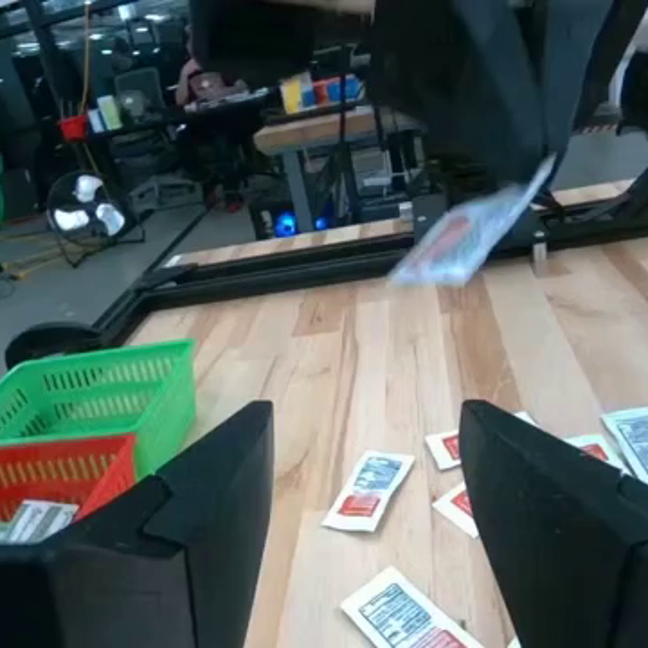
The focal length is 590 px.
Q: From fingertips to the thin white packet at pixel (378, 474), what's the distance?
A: 238 mm.
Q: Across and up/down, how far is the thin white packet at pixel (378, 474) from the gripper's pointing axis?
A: Right by 25 mm, down by 138 mm.
